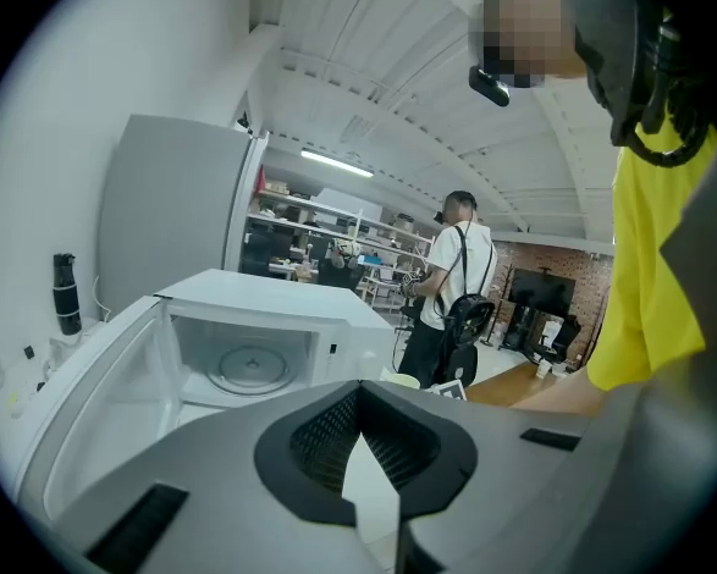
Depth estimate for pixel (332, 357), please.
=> 0.362 metres.
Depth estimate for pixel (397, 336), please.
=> 2.958 metres.
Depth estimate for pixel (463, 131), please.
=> 1.615 metres.
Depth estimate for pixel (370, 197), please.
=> 3.767 metres.
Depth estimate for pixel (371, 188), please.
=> 3.711 metres.
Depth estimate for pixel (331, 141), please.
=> 2.549 metres.
